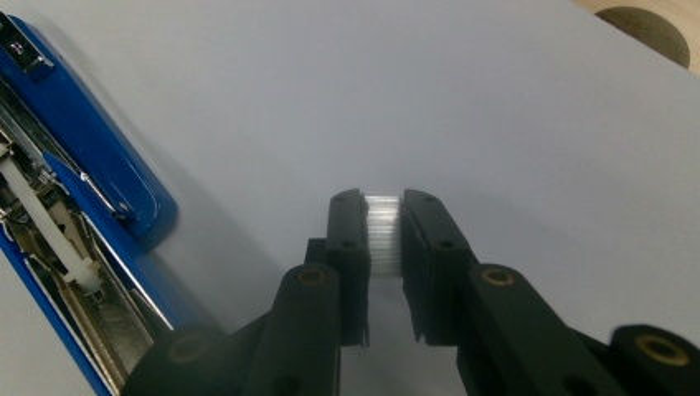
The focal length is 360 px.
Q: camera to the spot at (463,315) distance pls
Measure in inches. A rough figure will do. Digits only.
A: 3
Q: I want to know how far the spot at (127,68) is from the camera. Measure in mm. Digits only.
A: 156
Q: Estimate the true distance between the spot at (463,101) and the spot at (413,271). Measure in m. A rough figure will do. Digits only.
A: 0.09
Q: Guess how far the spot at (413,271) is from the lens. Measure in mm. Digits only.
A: 82
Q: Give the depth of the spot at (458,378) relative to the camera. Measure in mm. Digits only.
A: 114
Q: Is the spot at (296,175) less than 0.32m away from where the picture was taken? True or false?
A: True
